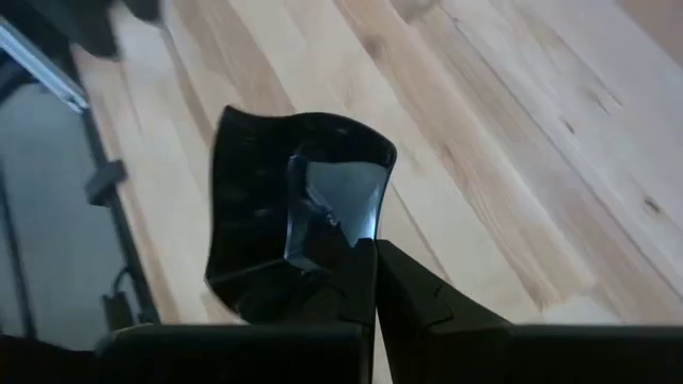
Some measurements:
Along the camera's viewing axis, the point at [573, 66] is 26.0 centimeters out.
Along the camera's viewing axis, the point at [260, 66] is 36.1 centimeters out.
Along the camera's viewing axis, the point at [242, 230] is 14.0 centimeters out.
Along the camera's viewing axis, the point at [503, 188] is 26.6 centimeters out.
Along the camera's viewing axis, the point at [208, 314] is 34.1 centimeters out.
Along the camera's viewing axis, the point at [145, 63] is 42.1 centimeters out.
